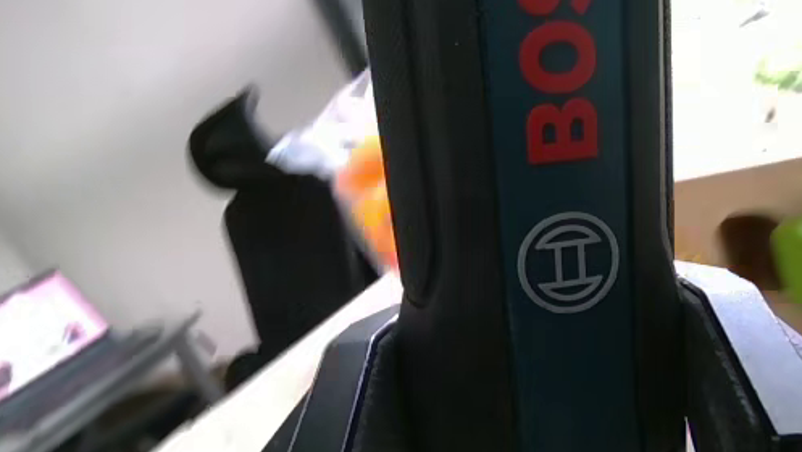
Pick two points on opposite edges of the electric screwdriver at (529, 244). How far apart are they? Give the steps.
Physical size ~ 3.2 cm
Edge pixels: (398, 249), (671, 239)
Apparent size = sqrt((671 - 398)**2 + (249 - 239)**2) = 273 px
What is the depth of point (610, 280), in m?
0.07
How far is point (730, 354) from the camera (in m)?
0.07
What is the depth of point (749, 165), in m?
0.30
